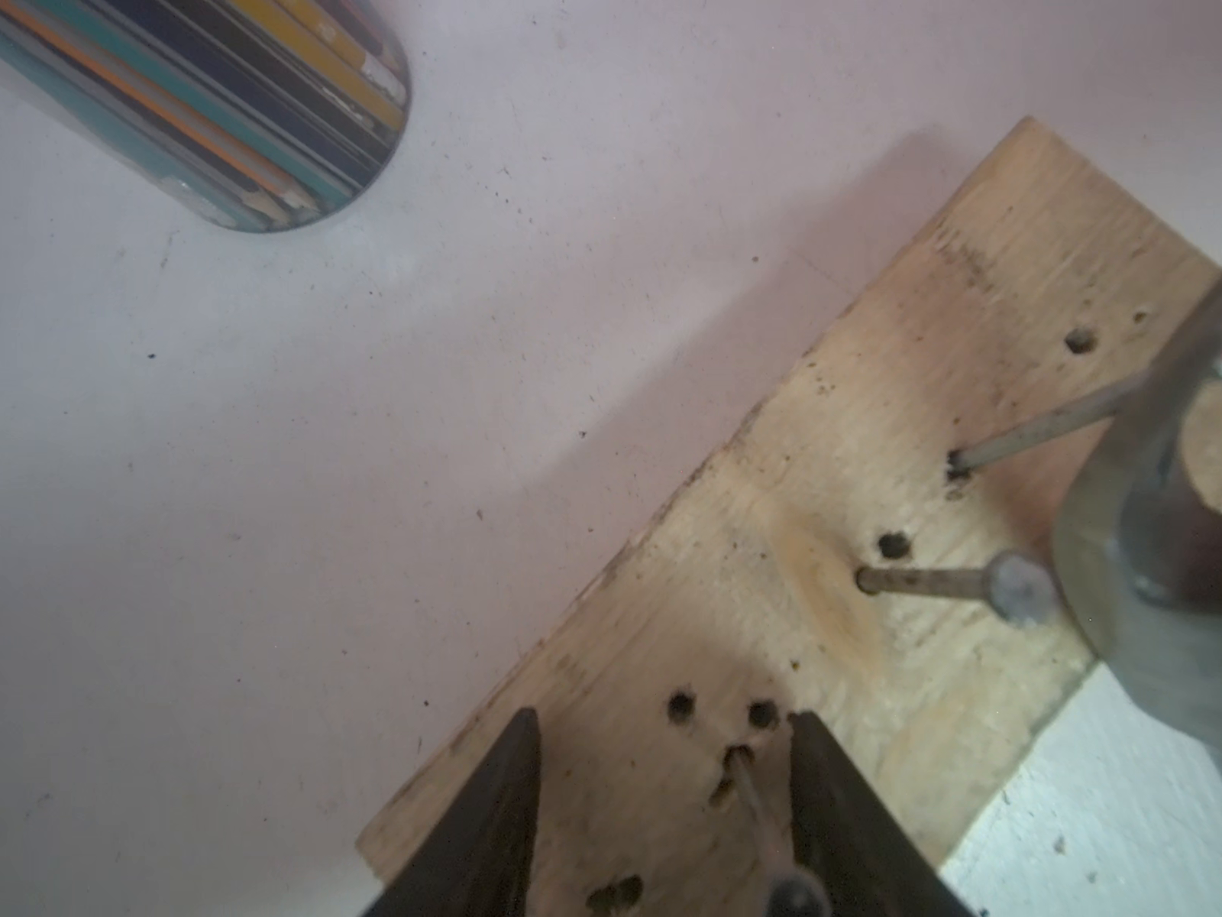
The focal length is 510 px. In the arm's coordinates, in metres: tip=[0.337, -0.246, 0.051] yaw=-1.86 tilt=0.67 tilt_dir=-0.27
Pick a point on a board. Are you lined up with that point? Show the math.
Board: at (727, 613)
Going straight down, the gripper lands at: (661, 726)
Gap right in the picture ~ 0.014 m
Gap up in the picture ~ 0.021 m
Picture right, in the arm's axes = (cos(yaw), sin(yaw)) = (cos(-1.86), sin(-1.86)) = (-0.285, -0.958)
Picture up, in the arm's axes = (-sin(yaw), cos(yaw)) = (0.958, -0.285)
Move = gap right * picture right + gap up * picture up = 0.014 * (-0.285, -0.958) + 0.021 * (0.958, -0.285) = (0.016, -0.019) m
Target = tip + move = (0.337, -0.246) + (0.016, -0.019) = (0.353, -0.265) m
Length of the move = sqrt(0.016**2 + (-0.019)**2) = 0.025 m
Lined up (within 0.02 m)? 0.025 >= 0.02, so no
